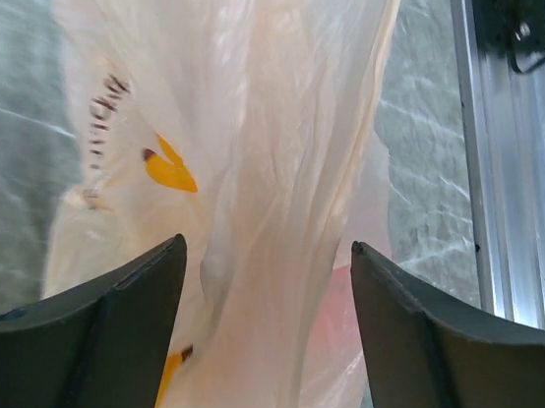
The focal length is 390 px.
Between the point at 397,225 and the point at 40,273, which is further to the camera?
the point at 397,225

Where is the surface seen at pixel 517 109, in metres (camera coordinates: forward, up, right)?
(0.341, 0.086, 0.224)

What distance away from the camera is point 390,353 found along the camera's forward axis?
0.317ft

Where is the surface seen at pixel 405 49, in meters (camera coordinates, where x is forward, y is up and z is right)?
(0.337, 0.138, 0.119)

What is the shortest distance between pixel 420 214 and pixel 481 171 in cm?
7.1

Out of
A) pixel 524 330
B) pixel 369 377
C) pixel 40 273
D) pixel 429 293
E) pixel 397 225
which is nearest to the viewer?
pixel 524 330

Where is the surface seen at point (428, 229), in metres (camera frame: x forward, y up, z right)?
(0.315, -0.021, 0.129)

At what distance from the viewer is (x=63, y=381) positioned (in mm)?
70

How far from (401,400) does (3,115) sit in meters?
0.324

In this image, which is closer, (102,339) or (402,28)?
(102,339)

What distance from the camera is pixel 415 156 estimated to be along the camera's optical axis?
1.060 feet

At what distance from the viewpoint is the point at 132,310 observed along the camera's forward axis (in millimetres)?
101

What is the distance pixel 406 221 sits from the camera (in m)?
0.313

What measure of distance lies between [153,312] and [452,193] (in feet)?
0.925

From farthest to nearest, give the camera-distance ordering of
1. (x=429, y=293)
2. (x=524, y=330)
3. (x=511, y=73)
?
1. (x=511, y=73)
2. (x=429, y=293)
3. (x=524, y=330)

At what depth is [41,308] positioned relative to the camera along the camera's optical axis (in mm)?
82

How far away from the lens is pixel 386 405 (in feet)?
0.328

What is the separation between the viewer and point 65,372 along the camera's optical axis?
7.1 centimetres

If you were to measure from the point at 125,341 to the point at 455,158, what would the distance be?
312mm

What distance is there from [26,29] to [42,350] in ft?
1.058

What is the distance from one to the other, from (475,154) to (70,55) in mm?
344

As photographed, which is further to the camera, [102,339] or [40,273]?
[40,273]

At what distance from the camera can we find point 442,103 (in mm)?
334
